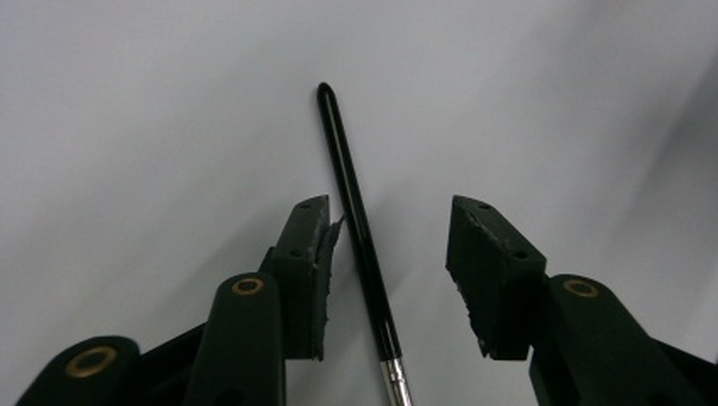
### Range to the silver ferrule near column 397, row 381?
12.3 cm.

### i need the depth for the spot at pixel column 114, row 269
Looks like 12.2 cm.

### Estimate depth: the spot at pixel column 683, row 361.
It's roughly 6.1 cm from the lens.

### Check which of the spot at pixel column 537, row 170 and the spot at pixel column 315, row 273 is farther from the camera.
The spot at pixel column 537, row 170 lies farther out.

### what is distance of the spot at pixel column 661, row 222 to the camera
That's 15.2 cm.

